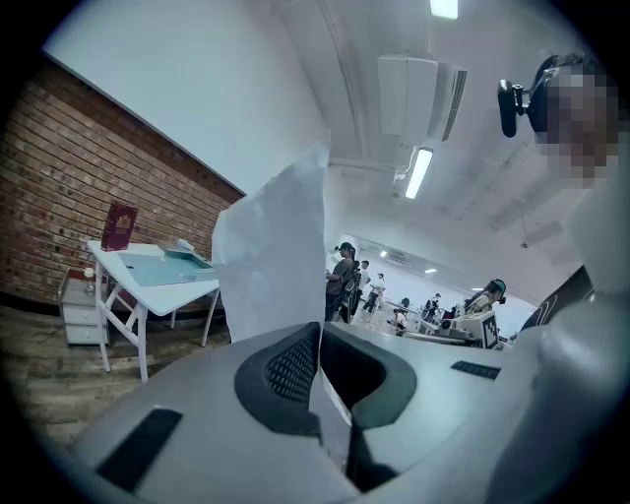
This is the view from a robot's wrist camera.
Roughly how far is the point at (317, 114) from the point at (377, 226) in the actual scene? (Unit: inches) The distance is about 113.5 inches.
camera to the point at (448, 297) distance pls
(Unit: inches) Its depth is about 162.7 inches.
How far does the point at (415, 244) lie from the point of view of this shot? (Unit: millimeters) 3329 millimeters.
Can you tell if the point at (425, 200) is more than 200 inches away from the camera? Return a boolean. False
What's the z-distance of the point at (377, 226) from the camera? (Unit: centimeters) Looks like 368.8 centimeters.
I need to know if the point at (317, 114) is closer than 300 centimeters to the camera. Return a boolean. True
